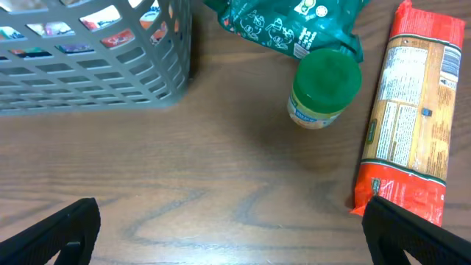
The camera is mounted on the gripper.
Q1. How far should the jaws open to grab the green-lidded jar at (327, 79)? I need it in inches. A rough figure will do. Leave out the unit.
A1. 2

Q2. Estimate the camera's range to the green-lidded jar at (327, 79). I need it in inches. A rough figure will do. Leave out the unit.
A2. 10

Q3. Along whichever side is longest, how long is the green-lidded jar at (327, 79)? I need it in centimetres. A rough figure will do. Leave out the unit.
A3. 9

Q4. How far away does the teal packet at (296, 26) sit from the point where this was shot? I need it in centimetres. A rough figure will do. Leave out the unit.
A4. 28

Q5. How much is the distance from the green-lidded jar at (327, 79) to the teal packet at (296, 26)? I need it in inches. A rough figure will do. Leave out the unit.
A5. 3

